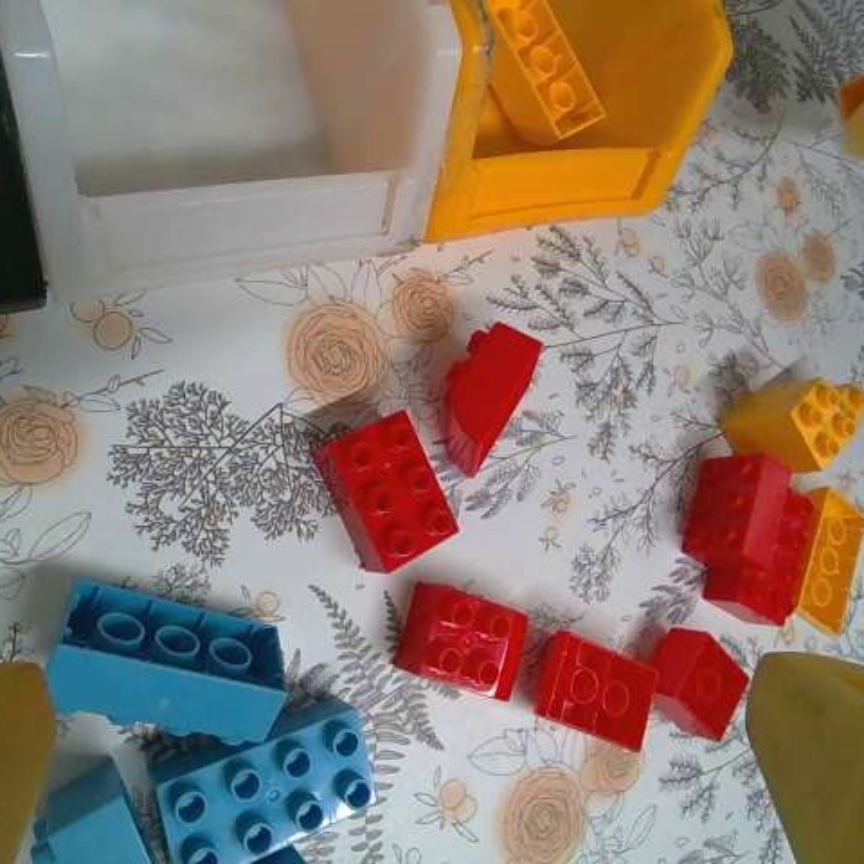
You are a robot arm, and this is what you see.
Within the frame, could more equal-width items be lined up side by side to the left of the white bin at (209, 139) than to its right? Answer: no
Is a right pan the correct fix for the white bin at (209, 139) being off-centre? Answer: no
